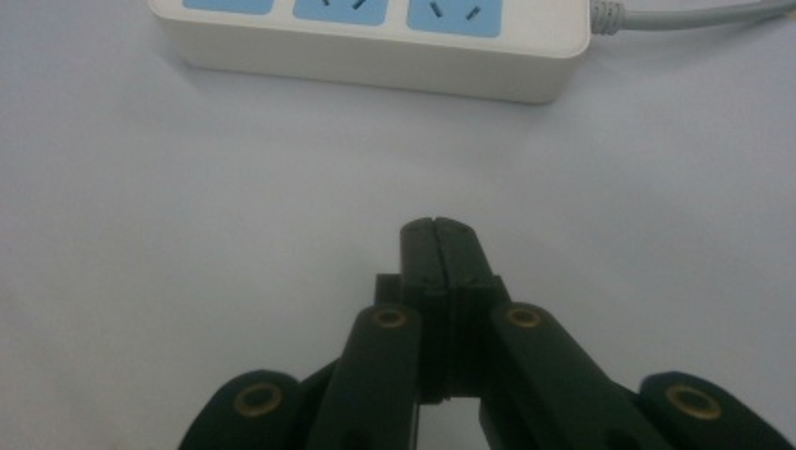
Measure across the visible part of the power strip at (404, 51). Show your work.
True size ≈ 15.9 cm
Edge pixels: (179, 51), (582, 51)
Apparent size = 582 - 179 = 403 px
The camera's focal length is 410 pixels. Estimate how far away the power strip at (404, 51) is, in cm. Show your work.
Distance from the camera = focal length · true size / apparent size = 410 · 15.9 / 403 = 16.2 cm
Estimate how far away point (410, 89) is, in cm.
17.3
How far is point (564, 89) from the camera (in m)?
0.178
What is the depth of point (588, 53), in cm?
18.4
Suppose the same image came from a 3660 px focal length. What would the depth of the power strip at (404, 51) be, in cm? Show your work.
Distance from the camera = focal length · true size / apparent size = 3660 · 15.9 / 403 = 144.4 cm
